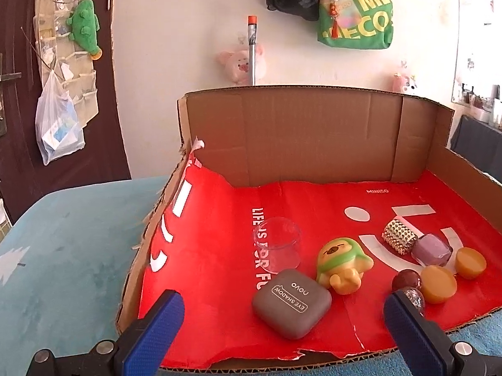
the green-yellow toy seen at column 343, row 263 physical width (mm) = 39
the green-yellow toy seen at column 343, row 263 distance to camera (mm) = 185
